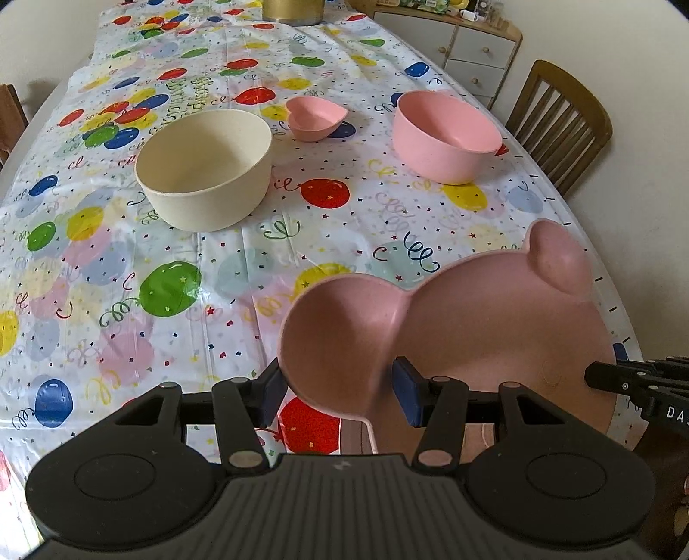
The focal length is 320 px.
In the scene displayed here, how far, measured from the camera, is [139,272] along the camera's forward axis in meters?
0.220

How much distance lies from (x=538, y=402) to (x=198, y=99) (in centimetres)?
45.3

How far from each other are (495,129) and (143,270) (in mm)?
356

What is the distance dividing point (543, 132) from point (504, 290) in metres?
1.034

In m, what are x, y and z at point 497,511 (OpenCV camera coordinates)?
(0.028, 0.040, 0.042)

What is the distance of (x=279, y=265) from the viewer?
0.773 ft

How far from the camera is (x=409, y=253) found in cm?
25.8

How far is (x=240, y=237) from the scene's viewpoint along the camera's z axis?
9.59 inches

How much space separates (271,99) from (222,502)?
41.2cm

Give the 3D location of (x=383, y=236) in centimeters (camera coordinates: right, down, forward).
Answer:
(3.5, -4.2, 26.3)

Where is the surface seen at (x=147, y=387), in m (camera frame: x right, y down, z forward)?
(-0.129, 0.067, 0.181)

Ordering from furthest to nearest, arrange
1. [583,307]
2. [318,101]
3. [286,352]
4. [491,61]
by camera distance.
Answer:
[491,61], [318,101], [583,307], [286,352]

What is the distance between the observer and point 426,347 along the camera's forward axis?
171 millimetres

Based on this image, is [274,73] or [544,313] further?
[274,73]

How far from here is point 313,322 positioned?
154 millimetres

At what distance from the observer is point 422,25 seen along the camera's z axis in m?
0.689

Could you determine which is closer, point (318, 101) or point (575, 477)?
point (575, 477)

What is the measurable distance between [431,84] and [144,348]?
502mm

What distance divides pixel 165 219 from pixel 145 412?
0.641 ft

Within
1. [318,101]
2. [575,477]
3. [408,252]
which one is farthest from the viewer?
[318,101]

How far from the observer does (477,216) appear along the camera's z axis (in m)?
0.290

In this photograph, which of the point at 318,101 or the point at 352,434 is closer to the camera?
the point at 352,434

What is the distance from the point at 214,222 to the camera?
0.226 metres
